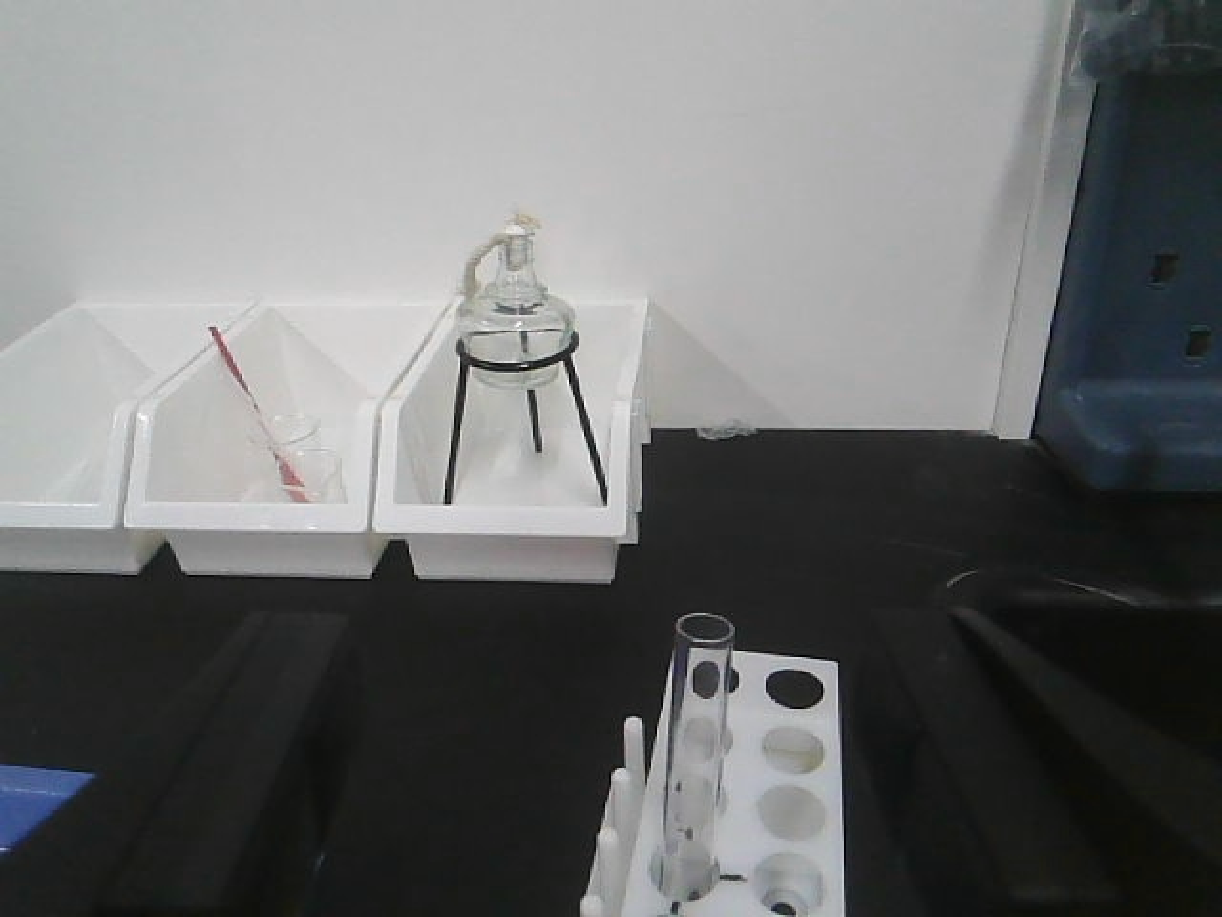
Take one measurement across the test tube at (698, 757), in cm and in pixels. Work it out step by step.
True size ≈ 1.8 cm
Endpoints: (666, 755), (722, 759)
Apparent size = sqrt((722 - 666)^2 + (759 - 755)^2) = 56 px
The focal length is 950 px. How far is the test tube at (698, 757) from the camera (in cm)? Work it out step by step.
Distance from the camera = focal length * true size / apparent size = 950 * 1.8 / 56 = 30.5 cm
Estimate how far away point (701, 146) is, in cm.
67.2
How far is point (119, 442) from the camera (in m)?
0.59
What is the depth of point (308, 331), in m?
0.76
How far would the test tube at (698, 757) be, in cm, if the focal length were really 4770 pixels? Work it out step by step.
Distance from the camera = focal length * true size / apparent size = 4770 * 1.8 / 56 = 153.3 cm
